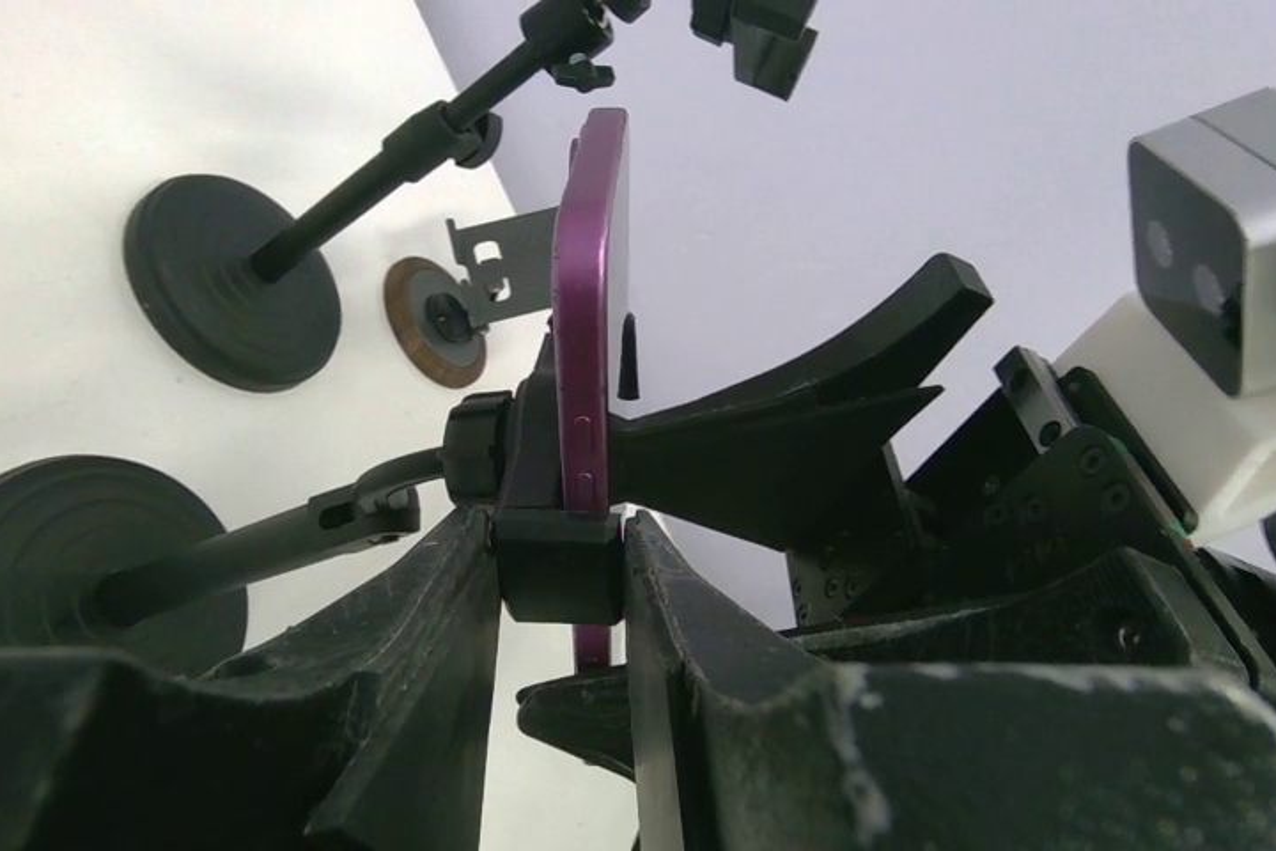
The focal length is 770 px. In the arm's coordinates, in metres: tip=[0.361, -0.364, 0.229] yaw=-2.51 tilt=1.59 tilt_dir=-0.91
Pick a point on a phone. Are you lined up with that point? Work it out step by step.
Phone: at (592, 208)
Where the gripper would land if lowered vertically: (15, 735)
Error right in the image: about -0.045 m (measured in the arm's xy plane; from this camera angle, the point appears right of the landing spot)
Error up in the image: about 0.016 m
Image right, in the arm's axes = (cos(yaw), sin(yaw)) = (cos(-2.51), sin(-2.51)) = (-0.807, -0.590)
Image up, in the arm's axes = (-sin(yaw), cos(yaw)) = (0.590, -0.807)
Move = error right * image right + error up * image up = -0.045 * (-0.807, -0.590) + 0.016 * (0.590, -0.807) = (0.046, 0.014) m
Target = tip + move = (0.361, -0.364) + (0.046, 0.014) = (0.407, -0.350) m
Length of the move = sqrt(0.046^2 + 0.014^2) = 0.048 m
Lined up (within 0.02 m)? 0.048 >= 0.02, so no
